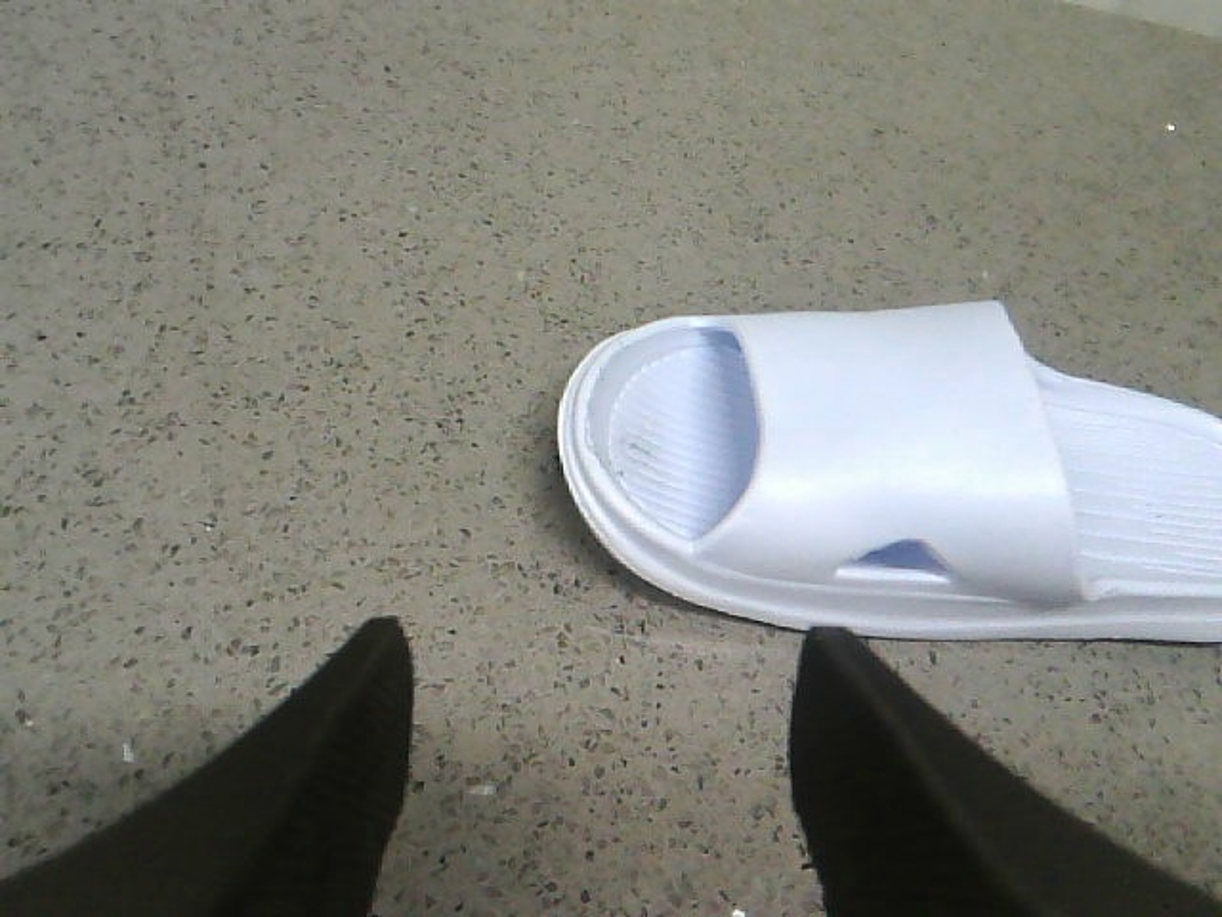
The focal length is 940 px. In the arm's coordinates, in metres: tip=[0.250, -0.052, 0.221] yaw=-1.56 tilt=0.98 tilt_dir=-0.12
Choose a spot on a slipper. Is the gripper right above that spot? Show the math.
Slipper: at (867, 472)
Going straight down, the gripper lands at: (483, 860)
Error right in the picture ≈ 0.083 m
Error up in the picture ≈ 0.086 m
Picture right, in the arm's axes = (cos(yaw), sin(yaw)) = (cos(-1.56), sin(-1.56)) = (0.011, -1.000)
Picture up, in the arm's axes = (-sin(yaw), cos(yaw)) = (1.000, 0.011)
Move = error right × picture right + error up × picture up = 0.083 × (0.011, -1.000) + 0.086 × (1.000, 0.011) = (0.087, -0.082) m
Goal = tip + move = (0.250, -0.052) + (0.087, -0.082) = (0.337, -0.134) m
Length of the move = √(0.087² + (-0.082)²) = 0.120 m
Lined up (within 0.02 m)? 0.120 ≥ 0.02, so no
